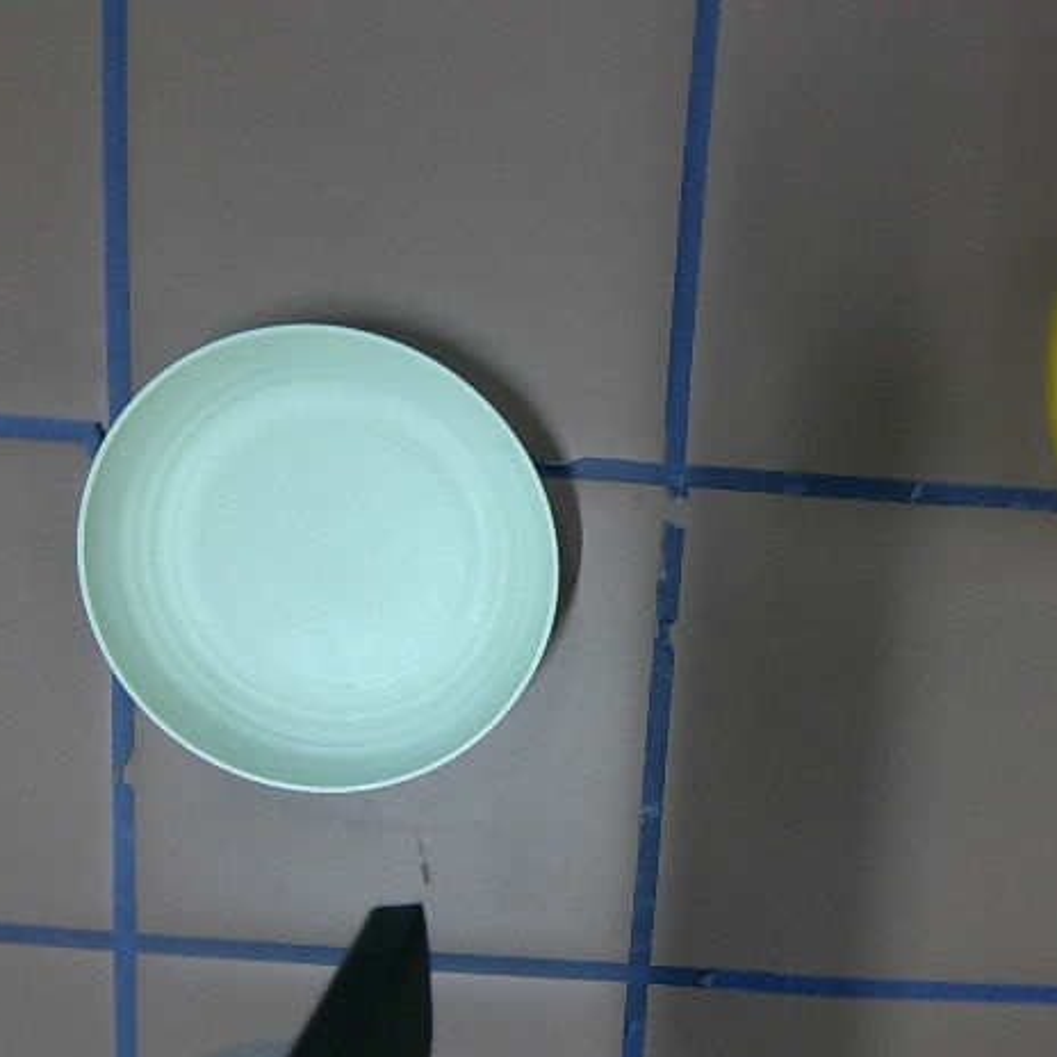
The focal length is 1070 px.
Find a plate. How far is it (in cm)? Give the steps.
Position in the image: (320, 563)
Edges: (78, 558), (556, 558)
Apparent size = 556 − 78 = 478 px
Actual size ≈ 19.9 cm
Depth = focal length × actual size ÷ apparent size = 1070 × 19.9 ÷ 478 = 44.5 cm
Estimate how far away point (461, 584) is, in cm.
46.4
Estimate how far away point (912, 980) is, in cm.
51.3
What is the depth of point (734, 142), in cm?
44.2
